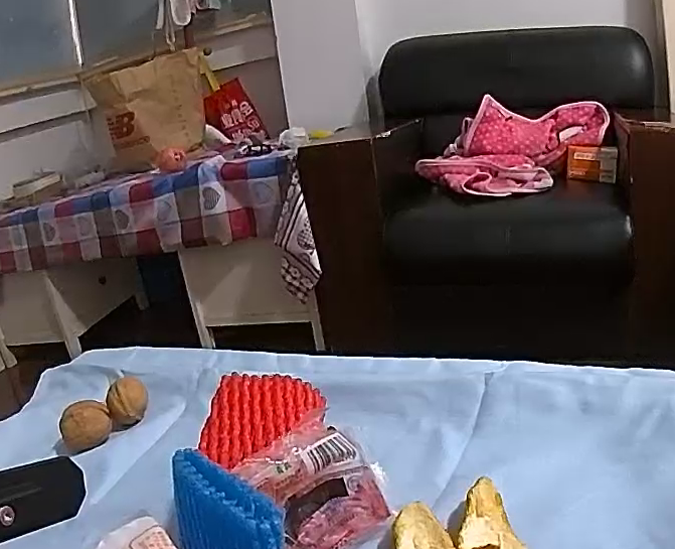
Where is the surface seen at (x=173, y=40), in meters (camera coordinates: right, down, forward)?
(-0.563, -0.806, 1.956)

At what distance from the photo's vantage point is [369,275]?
4.680ft

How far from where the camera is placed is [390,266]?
1.386 meters

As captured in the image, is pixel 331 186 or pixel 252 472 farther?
pixel 331 186

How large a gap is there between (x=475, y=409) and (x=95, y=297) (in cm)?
189.7

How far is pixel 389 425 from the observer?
14.24 inches

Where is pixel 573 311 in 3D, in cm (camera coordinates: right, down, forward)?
(51.4, 7.0, 128.6)

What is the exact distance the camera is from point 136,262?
7.268ft

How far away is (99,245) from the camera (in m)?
1.679

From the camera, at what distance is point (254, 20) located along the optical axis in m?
2.058

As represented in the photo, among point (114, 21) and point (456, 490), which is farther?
point (114, 21)

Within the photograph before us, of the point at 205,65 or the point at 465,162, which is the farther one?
the point at 205,65

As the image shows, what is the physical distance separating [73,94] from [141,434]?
2358 mm

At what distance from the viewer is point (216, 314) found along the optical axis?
5.636 feet

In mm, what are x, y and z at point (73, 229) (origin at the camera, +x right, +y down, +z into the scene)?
(-764, -159, 1691)

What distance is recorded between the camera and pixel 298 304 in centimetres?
160.0

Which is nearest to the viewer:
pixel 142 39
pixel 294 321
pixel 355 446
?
pixel 355 446

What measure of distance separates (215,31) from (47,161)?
81.0cm

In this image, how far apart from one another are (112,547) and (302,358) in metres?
0.223

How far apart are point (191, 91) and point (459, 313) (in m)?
1.167

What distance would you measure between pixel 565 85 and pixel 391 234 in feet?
2.367

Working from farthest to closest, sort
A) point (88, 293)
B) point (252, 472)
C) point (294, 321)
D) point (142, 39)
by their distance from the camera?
point (142, 39) > point (88, 293) > point (294, 321) > point (252, 472)

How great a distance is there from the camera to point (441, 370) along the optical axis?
0.389 metres
